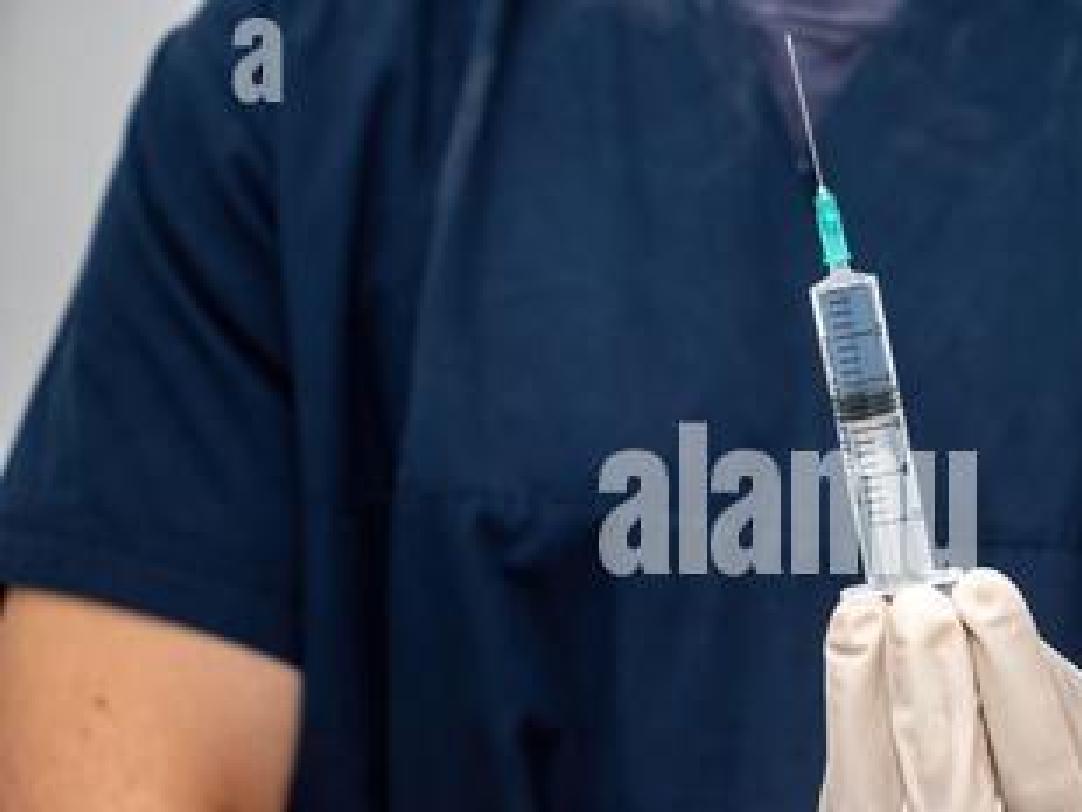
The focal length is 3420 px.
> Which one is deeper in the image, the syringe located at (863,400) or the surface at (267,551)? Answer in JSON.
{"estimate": "surface at (267,551)"}
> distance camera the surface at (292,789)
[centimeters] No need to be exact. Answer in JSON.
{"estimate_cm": 112}
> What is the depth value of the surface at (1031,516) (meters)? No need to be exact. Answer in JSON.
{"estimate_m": 1.06}
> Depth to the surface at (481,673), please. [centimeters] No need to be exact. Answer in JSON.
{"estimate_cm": 109}
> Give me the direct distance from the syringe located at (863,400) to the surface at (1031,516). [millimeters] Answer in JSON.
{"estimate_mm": 178}
